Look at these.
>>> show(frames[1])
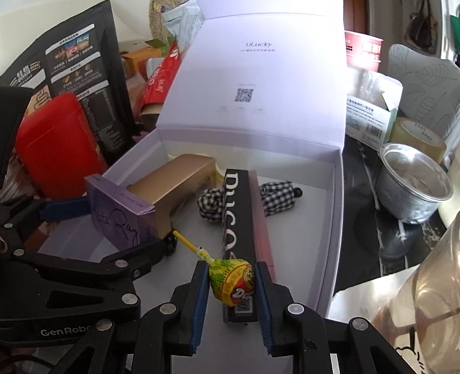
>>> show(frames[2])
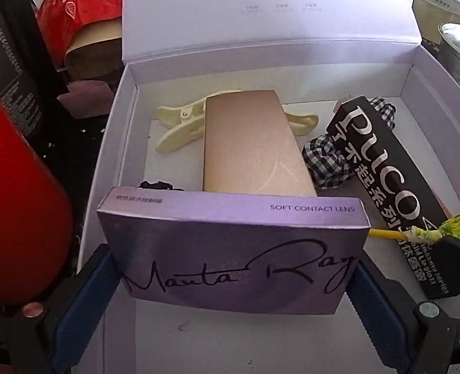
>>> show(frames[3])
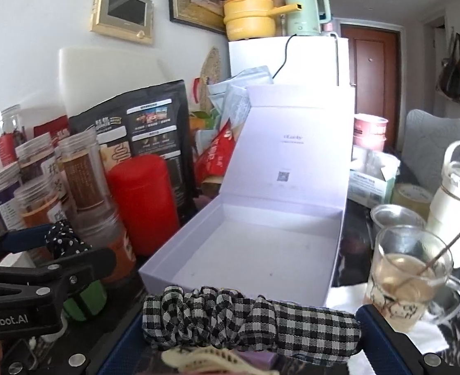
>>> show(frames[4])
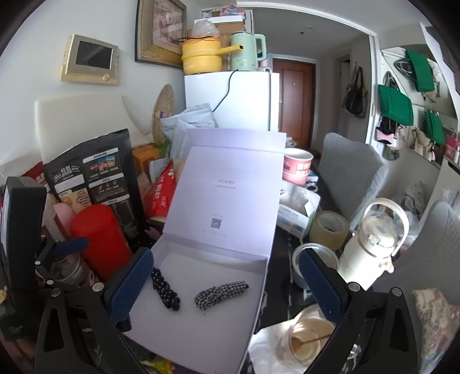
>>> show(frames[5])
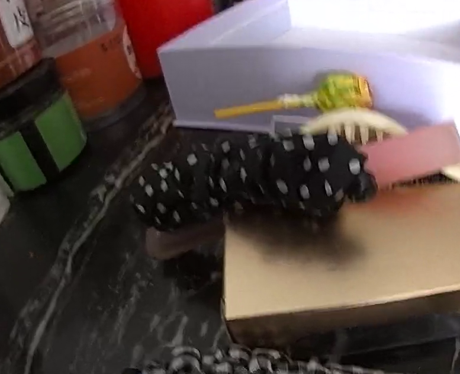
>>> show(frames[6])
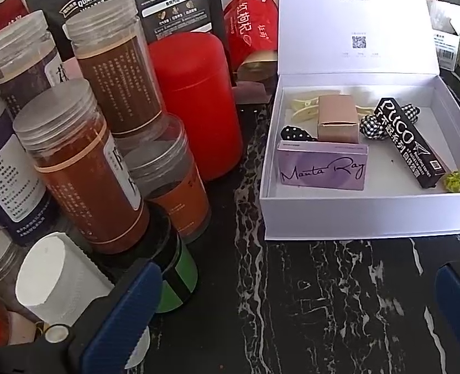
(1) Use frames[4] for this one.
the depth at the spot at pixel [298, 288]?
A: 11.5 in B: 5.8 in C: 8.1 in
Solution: A
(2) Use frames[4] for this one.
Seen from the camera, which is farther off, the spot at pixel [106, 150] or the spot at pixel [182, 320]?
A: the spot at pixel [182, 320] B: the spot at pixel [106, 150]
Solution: B
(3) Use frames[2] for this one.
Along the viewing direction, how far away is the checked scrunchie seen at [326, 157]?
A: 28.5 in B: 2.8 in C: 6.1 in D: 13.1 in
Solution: C
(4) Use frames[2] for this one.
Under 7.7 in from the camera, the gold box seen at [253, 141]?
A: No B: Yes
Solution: B
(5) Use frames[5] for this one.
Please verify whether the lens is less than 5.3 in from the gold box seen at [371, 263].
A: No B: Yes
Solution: B
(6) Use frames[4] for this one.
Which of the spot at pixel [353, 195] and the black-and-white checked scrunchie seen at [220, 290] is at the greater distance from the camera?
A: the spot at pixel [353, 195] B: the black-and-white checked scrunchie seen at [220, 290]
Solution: A
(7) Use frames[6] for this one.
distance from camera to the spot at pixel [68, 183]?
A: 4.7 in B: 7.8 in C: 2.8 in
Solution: B
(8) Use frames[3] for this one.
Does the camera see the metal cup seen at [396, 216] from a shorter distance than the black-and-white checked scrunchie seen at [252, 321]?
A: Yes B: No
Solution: B
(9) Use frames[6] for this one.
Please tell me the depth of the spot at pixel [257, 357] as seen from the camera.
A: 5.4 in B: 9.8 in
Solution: B
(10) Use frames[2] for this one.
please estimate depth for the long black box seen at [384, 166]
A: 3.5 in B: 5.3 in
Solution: B
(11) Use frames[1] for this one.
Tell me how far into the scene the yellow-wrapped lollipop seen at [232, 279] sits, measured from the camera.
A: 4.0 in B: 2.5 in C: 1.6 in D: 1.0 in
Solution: A
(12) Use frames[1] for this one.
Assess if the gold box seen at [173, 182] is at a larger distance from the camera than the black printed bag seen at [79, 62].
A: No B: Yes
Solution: A
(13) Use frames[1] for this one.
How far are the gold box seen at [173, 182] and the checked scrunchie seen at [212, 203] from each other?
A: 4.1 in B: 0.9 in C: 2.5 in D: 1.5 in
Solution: D
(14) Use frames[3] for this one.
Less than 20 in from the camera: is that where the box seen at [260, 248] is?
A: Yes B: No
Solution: A
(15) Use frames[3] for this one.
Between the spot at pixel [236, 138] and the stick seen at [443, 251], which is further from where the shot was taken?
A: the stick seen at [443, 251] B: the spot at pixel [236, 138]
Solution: B
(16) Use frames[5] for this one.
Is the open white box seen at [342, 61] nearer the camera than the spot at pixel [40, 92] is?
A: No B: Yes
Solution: B
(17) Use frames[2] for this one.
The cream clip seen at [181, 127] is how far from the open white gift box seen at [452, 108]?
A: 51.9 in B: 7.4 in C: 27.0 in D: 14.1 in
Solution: B
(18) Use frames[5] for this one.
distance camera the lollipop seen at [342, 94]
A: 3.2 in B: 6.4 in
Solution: B
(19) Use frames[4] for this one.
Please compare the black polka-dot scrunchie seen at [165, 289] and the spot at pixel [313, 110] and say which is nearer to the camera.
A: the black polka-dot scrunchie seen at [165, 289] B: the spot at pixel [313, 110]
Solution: A
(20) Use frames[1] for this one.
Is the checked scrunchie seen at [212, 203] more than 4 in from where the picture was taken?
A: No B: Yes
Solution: B
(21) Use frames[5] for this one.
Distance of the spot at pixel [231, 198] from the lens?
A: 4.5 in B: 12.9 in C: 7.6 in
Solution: A
